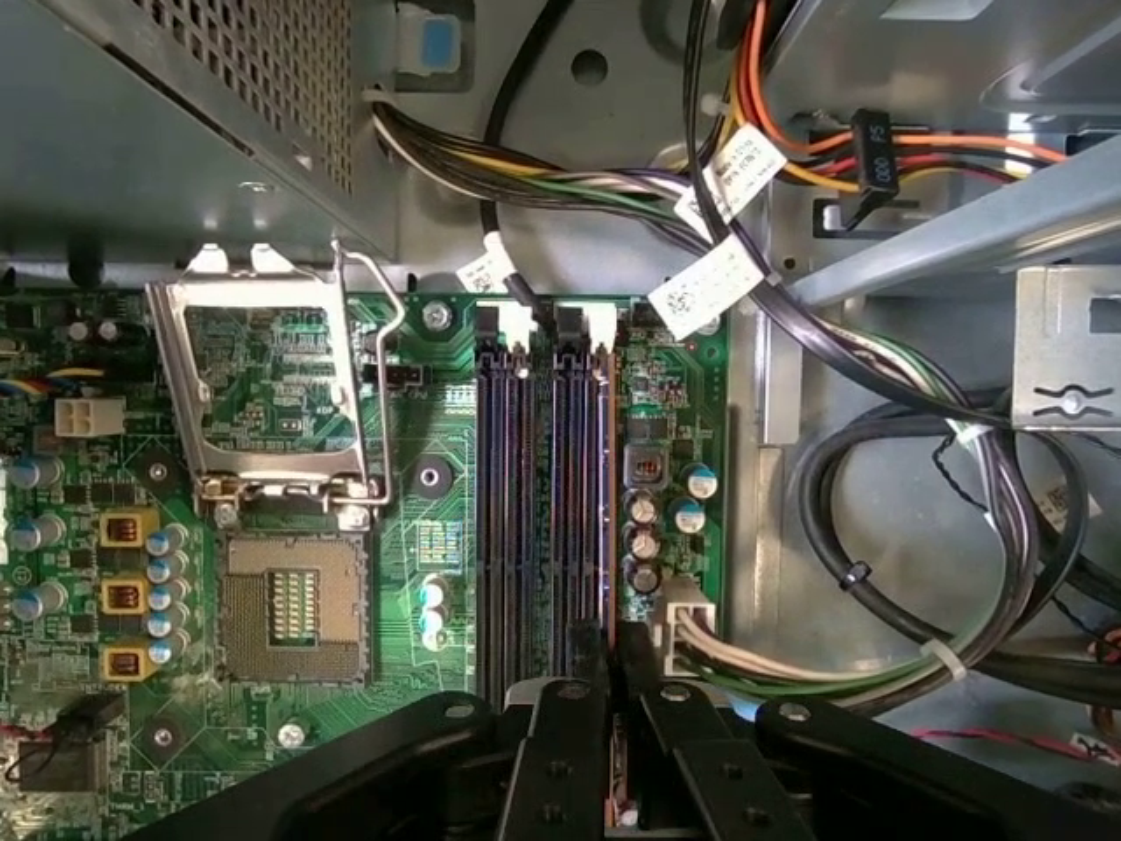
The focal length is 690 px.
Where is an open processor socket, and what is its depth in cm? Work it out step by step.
Location: (289, 605)
Edges: (219, 608), (366, 608)
Span in the image = 366 − 219 = 147 px
Real span ≈ 4.1 cm
Distance = focal length × real span ÷ span in the image = 690 × 4.1 ÷ 147 = 19.2 cm
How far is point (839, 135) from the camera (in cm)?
16.7
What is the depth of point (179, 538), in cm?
18.7
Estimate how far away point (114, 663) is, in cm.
18.5
